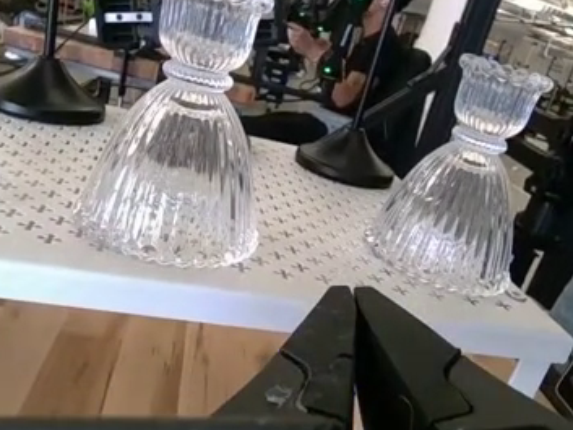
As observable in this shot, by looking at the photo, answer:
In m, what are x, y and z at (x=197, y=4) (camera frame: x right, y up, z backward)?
(-0.029, 0.070, -0.176)

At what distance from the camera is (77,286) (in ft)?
0.521

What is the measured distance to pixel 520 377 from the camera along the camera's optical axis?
0.206 m

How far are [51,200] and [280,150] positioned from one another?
17.0 centimetres

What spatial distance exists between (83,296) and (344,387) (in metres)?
0.118

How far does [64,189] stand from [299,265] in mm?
92

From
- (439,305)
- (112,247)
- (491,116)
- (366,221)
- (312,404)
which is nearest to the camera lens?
(312,404)

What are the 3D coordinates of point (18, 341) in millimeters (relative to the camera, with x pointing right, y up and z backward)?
(-170, -81, -336)

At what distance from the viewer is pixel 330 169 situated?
1.005 feet

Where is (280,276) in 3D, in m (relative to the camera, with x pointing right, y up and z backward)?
(-0.002, -0.021, -0.180)

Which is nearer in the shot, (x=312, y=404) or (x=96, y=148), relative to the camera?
(x=312, y=404)

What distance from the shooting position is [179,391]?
0.328 m

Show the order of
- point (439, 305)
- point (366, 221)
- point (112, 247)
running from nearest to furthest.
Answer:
point (112, 247) → point (439, 305) → point (366, 221)

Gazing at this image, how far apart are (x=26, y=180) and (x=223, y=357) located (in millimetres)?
211

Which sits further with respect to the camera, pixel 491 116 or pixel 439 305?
pixel 491 116

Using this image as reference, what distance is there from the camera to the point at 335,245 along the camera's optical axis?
21.2 centimetres

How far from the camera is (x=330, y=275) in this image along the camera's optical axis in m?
0.189

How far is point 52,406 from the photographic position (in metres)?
0.294

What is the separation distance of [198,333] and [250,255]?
0.722 ft

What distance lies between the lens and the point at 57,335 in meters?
0.352

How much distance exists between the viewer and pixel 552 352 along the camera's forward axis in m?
0.206

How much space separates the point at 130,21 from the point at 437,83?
1.381 ft

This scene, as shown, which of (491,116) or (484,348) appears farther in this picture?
(491,116)
